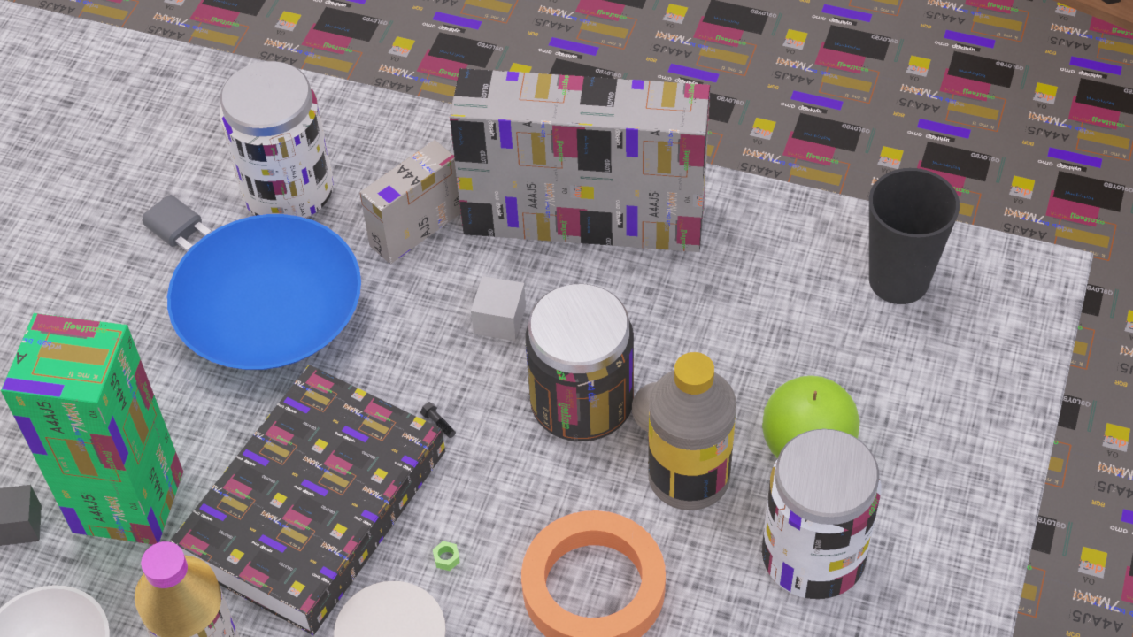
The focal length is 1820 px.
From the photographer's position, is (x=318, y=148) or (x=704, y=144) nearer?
(x=704, y=144)

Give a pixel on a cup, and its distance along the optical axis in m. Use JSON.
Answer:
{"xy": [913, 213], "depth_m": 1.569}

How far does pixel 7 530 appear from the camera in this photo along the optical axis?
4.762 ft

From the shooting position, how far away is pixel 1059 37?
264.5 centimetres

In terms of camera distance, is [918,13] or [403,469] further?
[918,13]

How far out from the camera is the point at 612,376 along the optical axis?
144.2 cm

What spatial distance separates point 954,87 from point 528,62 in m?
0.610

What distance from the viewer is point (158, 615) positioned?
1.298 metres

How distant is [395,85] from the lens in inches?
103.41

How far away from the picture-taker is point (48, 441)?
135.5cm

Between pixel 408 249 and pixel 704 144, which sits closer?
pixel 704 144

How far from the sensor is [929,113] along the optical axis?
100.99 inches

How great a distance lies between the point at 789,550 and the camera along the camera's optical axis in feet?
4.495

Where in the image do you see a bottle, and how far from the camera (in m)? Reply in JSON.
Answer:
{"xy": [181, 595], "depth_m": 1.293}

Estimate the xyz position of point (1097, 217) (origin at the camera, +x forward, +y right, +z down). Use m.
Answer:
(2.448, 0.712, -0.136)

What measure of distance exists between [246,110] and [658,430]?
46.4 centimetres

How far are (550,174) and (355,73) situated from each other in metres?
1.143

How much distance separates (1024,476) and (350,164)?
2.197 feet

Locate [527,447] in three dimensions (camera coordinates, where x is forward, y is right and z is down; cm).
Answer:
(151.0, -3.3, 10.7)
